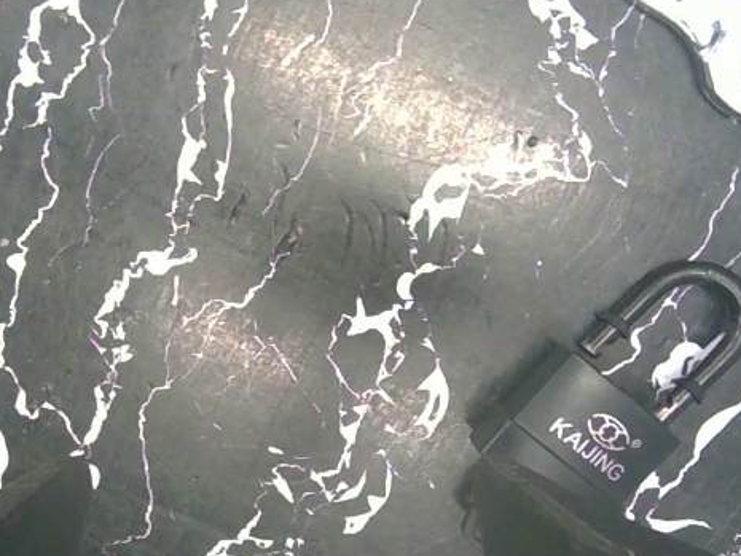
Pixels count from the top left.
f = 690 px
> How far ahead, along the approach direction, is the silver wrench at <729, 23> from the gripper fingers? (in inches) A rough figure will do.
6 inches or so.
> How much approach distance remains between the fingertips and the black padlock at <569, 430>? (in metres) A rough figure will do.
0.06 metres forward.
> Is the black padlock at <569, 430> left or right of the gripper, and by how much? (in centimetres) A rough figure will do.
10 centimetres right, more or less.
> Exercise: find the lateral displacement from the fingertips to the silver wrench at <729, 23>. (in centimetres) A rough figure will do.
That's 14 centimetres right.
